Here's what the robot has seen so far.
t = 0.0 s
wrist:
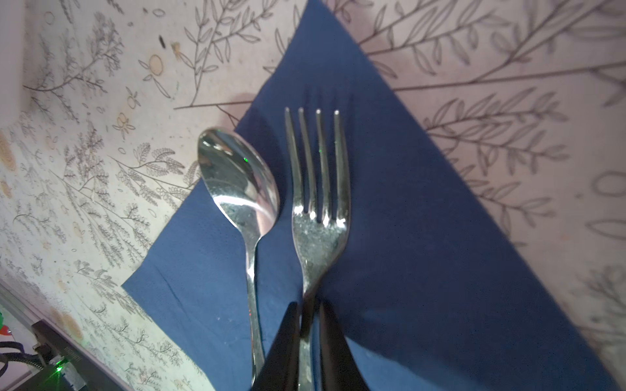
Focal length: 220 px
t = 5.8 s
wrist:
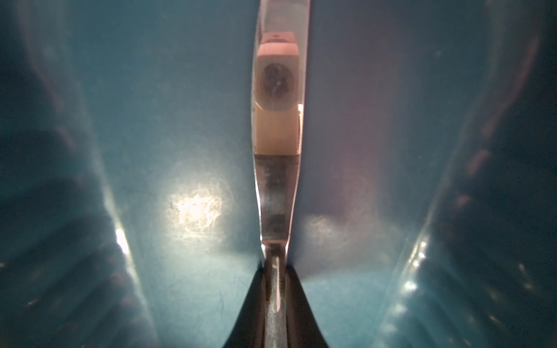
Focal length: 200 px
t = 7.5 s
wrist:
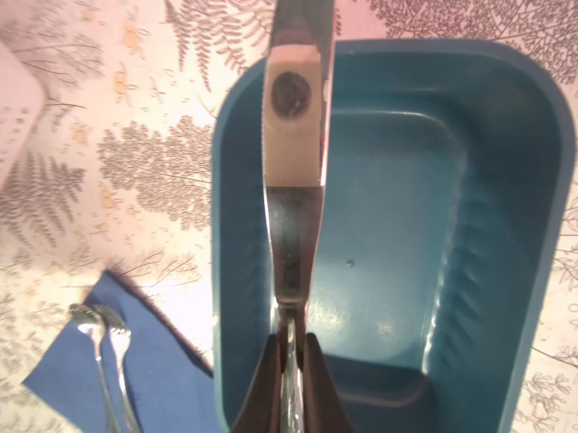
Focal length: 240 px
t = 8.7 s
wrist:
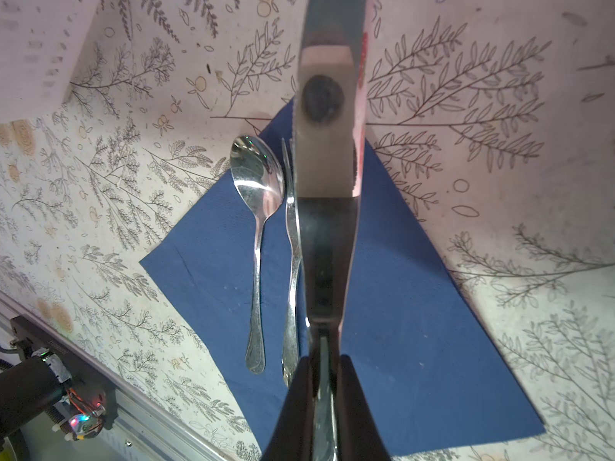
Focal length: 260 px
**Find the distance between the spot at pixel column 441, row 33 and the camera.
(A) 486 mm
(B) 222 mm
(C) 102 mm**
C

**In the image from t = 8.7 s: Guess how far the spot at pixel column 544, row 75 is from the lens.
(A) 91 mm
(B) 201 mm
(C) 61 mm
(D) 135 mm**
A

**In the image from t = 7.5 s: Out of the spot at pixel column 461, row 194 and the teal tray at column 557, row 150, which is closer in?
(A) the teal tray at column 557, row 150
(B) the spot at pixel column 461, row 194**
A

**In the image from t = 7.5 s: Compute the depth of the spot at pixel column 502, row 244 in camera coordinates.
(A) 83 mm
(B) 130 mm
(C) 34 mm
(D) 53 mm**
B

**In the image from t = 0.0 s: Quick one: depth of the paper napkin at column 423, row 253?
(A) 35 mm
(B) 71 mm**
B

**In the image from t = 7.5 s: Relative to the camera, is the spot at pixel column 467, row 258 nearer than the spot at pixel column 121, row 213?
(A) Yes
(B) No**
A

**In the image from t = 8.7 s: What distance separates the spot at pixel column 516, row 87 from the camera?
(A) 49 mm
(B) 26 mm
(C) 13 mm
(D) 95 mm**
D

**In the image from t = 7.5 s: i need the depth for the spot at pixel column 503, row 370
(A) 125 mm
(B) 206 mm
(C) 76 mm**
A

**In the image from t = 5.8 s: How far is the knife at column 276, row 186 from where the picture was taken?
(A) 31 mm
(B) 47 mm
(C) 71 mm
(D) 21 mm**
C

